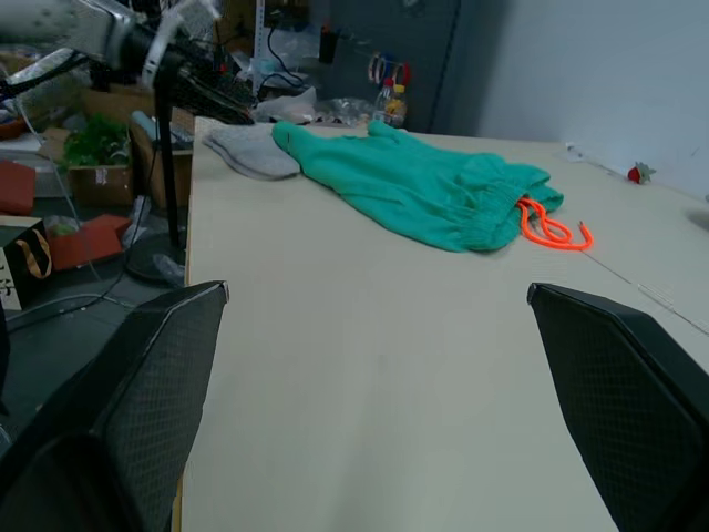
i need the depth for point (x=170, y=307)
Tell me briefly.

Roughly 7.5 centimeters from the viewpoint.

what's the real distance point (x=62, y=27) to point (x=563, y=349)
Tell me briefly.

Around 46.3 centimeters, point to point.

Need to know the nearer one: point (x=340, y=200) or point (x=623, y=292). Tell me briefly.

Point (x=623, y=292), by the look of it.

Quick one: depth of point (x=62, y=27)? Tell me briefly.

That's 36.8 centimeters.

